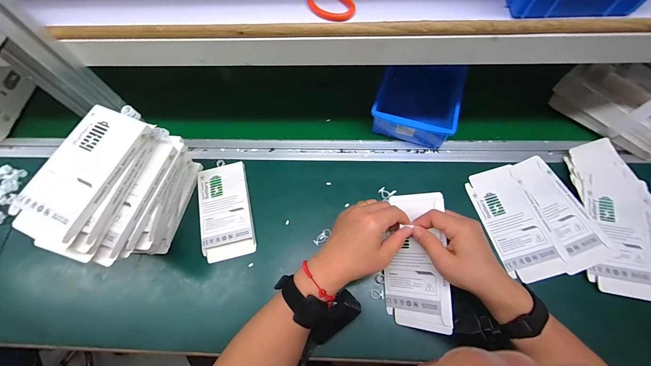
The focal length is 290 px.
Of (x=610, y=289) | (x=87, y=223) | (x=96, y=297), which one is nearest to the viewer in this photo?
(x=87, y=223)

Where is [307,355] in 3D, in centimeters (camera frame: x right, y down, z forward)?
(-2.4, 22.7, 37.4)

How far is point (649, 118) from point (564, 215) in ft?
0.660

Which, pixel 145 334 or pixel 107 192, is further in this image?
pixel 145 334

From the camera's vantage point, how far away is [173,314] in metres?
0.405

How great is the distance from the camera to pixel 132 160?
317mm

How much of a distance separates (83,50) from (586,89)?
0.730 metres

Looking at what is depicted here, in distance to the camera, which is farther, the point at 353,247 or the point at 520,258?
the point at 520,258

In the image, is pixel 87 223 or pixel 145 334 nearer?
pixel 87 223

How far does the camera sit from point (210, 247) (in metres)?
0.432

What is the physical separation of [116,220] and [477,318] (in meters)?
0.435

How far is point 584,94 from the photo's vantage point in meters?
0.468

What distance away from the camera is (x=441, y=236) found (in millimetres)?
362

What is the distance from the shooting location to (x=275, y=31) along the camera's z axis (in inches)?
12.38

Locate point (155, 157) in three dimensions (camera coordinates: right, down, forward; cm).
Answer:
(-20.9, -3.2, 35.1)

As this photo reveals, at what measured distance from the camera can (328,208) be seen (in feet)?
1.509

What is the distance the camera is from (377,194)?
1.513 ft

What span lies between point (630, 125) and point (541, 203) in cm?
19.2

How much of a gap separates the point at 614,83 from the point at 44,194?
76.2 centimetres

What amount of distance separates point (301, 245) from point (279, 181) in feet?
0.382

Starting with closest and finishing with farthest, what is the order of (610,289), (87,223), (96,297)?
(87,223)
(610,289)
(96,297)

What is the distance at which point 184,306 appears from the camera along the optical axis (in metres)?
0.410

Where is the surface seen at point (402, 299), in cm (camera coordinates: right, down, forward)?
(10.4, 15.7, 38.4)
